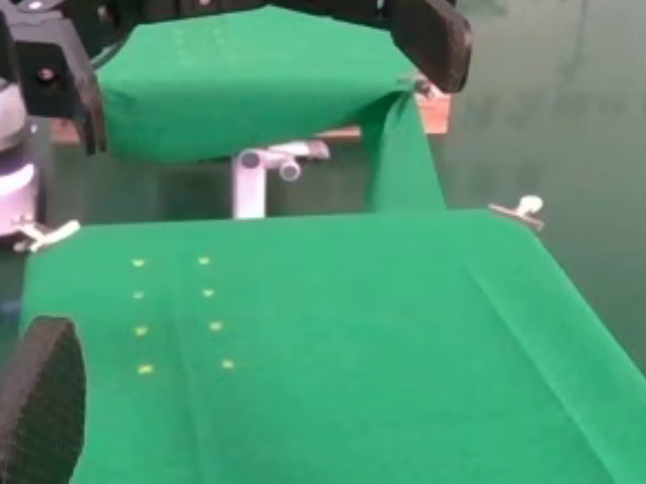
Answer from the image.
- How far does the spot at (356, 294) lie from the point of view of this shot?
- 98.0 centimeters
- How far does the spot at (172, 363) lie from the point of view of this shot?
- 88.1 centimeters
- How far does the spot at (205, 52) lie from the point of view of this shot?
- 154.6 centimeters
- How far does the spot at (591, 323) lie from the point of view of this shot?
- 94.4 centimeters
- How far does the spot at (229, 325) lie from the point of view of this shot?
- 93.3 centimeters
